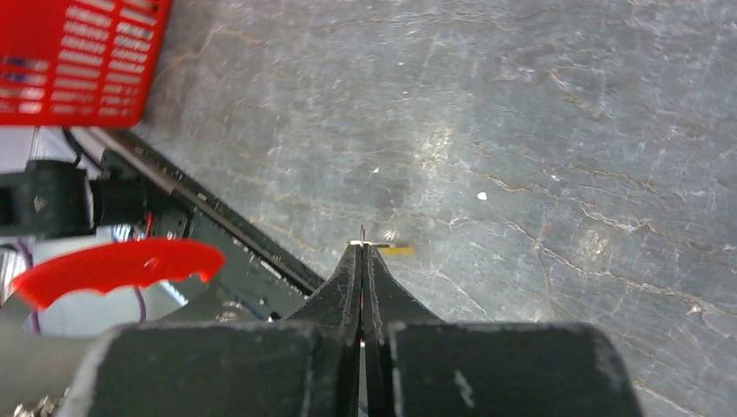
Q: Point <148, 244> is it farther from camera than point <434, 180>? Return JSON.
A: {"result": false}
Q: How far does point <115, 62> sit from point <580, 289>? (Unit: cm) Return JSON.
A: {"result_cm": 53.0}
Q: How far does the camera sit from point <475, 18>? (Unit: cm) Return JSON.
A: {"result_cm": 29.8}
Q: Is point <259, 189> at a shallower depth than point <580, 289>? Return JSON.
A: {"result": false}
